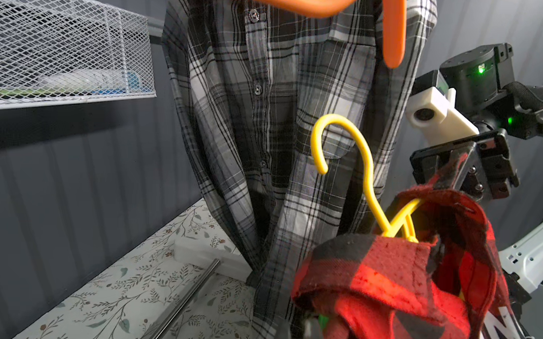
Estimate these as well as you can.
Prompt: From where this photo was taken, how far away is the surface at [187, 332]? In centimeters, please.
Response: 43.0 centimeters

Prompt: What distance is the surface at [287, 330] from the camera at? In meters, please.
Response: 0.082 meters

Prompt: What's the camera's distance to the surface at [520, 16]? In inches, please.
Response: 21.2 inches

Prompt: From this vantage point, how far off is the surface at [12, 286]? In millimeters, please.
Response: 413 millimeters

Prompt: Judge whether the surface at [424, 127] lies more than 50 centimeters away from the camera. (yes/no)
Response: No

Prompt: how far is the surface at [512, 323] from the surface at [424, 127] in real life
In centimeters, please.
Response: 20.7 centimeters

